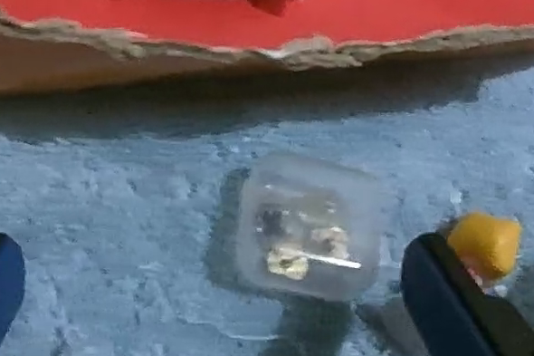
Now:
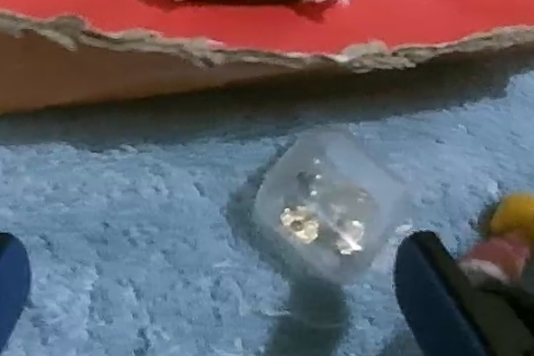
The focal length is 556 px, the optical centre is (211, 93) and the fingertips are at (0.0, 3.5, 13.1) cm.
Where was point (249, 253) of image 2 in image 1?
[178, 256]
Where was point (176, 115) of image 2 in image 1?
[114, 108]
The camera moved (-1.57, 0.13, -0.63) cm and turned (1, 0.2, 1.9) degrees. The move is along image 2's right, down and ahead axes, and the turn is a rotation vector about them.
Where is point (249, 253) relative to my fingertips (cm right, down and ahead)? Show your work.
Same point in image 1: (178, 256)
Lens distortion: small
Corrected for the turn = (178, 256) rotated by (-1, -0.2, -1.9) degrees = (181, 268)
Shift in x = 181 - 249 = -68 px
Pixels from centre = 181 - 211 = -30 px
Depth = (focal length × move right - pixels from centre × move ahead) / shift = (556 × (-1.57) - (-30) × (-0.63)) / (-68) = (-872.92 - 18.9) / (-68) = -891.82 / (-68) = 13.1 cm
Right of the camera = (x - centre x) × depth / focal length = (249 - 211) × 13.1 / 556 = 0.9 cm
Down from the camera = (y - centre y) × depth / focal length = (253 - 93) × 13.1 / 556 = 3.8 cm
Offset = (right, down, depth) - fingertips = (0.9, 3.8, 13.1) - (0.0, 3.5, 13.1) = (0.9, 0.3, 0.0) cm
Is that point where the fingertips would close? yes
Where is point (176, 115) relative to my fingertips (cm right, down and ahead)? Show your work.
Same point in image 1: (114, 108)
Lens distortion: small
Corrected for the turn = (114, 108) rotated by (-1, -0.2, -1.9) degrees = (113, 121)
Shift in x = 113 - 176 = -63 px
Pixels from centre = 113 - 211 = -98 px
Depth = (focal length × move right - pixels from centre × move ahead) / shift = (556 × (-1.57) - (-98) × (-0.63)) / (-63) = (-872.92 - 61.74) / (-63) = -934.66 / (-63) = 14.8 cm
Right of the camera = (x - centre x) × depth / focal length = (176 - 211) × 14.8 / 556 = -0.9 cm
Down from the camera = (y - centre y) × depth / focal length = (115 - 93) × 14.8 / 556 = 0.6 cm
Offset = (right, down, depth) - fingertips = (-0.9, 0.6, 14.8) - (0.0, 3.5, 13.1) = (-0.9, -2.9, 1.7) cm
Is that point where the fingertips would close? no
